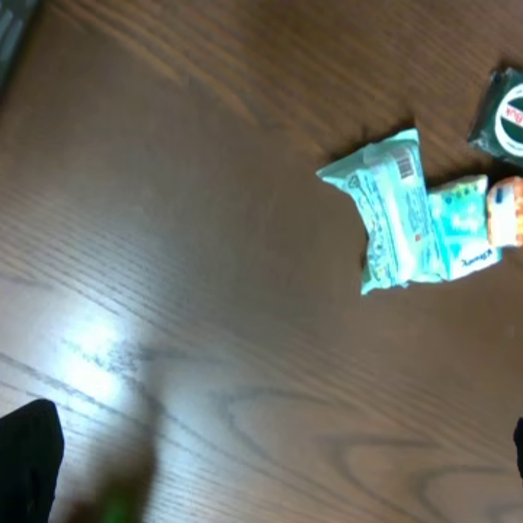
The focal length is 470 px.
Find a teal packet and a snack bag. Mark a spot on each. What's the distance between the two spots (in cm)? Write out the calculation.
Teal packet: at (376, 175), depth ~ 34.7 cm
Snack bag: at (522, 196), depth ~ 35.3 cm
Offset in the image plane ~ 11.2 cm
Depth offset = 35.3 - 34.7 = 0.6 cm
Straight-line distance = sqrt(offset in the image plane**2 + depth offset**2) = sqrt(11.2**2 + 0.6**2) = 11.2 cm
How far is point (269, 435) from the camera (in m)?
0.413
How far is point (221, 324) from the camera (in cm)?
38.5
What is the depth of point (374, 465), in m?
0.438
